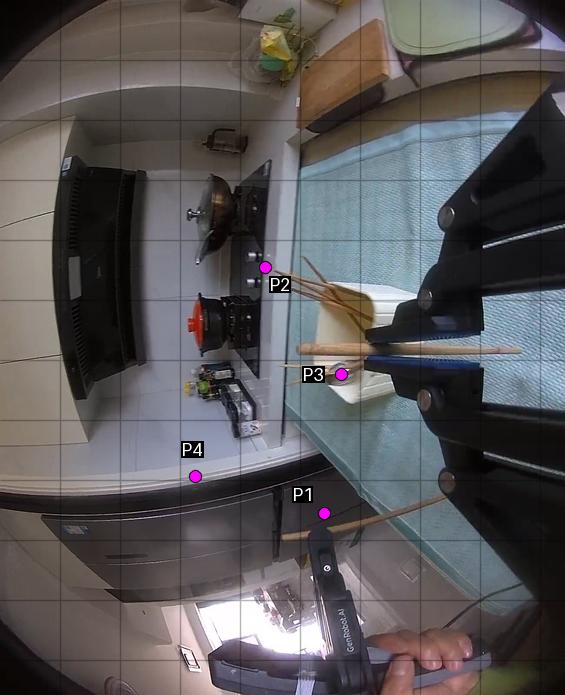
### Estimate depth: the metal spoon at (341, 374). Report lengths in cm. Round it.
43 cm.

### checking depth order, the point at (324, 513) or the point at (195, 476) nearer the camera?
The point at (195, 476).

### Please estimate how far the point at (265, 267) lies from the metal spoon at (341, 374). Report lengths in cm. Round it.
50 cm.

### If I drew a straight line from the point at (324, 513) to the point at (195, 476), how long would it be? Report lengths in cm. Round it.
80 cm.

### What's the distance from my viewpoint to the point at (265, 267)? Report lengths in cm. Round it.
80 cm.

